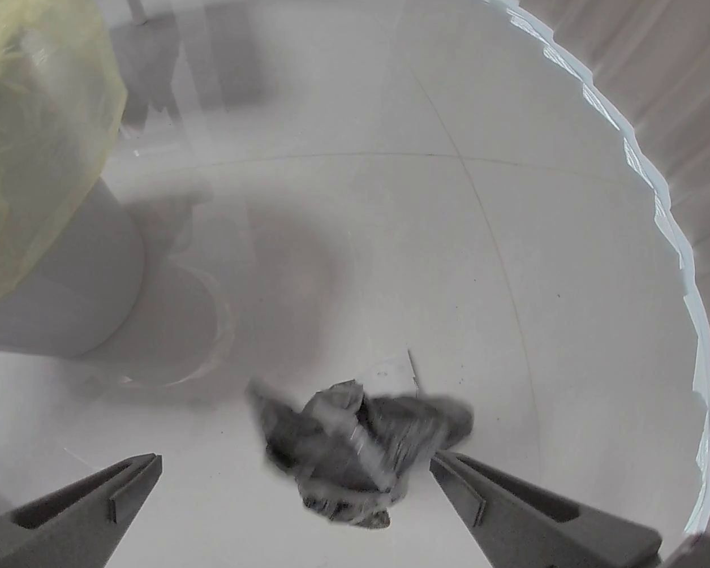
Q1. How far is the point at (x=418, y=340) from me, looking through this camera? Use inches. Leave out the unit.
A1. 11.7

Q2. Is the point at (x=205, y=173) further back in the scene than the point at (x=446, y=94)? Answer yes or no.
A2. no

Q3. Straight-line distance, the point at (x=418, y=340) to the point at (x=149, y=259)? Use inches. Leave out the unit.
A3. 11.6

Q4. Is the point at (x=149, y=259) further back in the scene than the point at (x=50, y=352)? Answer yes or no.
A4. yes

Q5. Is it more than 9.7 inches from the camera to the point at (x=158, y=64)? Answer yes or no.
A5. yes

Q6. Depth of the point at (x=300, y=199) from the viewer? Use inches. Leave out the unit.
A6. 12.7

